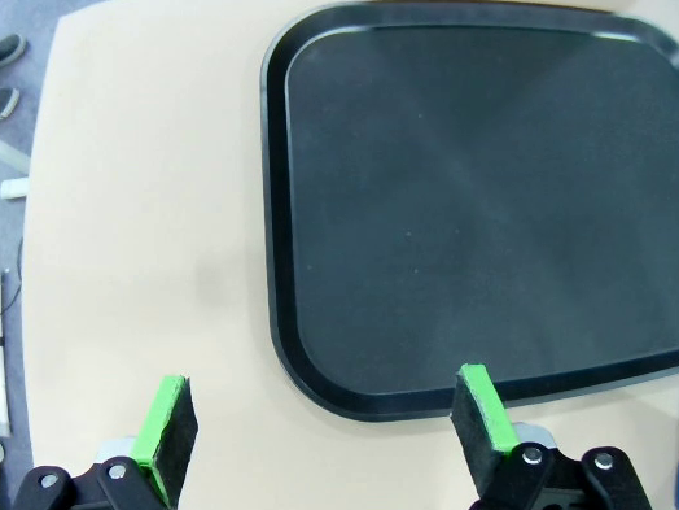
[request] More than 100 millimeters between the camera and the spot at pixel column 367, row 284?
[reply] yes
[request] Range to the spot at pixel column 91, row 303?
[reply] Somewhere near 273 millimeters.
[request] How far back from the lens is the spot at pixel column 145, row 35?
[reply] I'd estimate 303 millimeters.
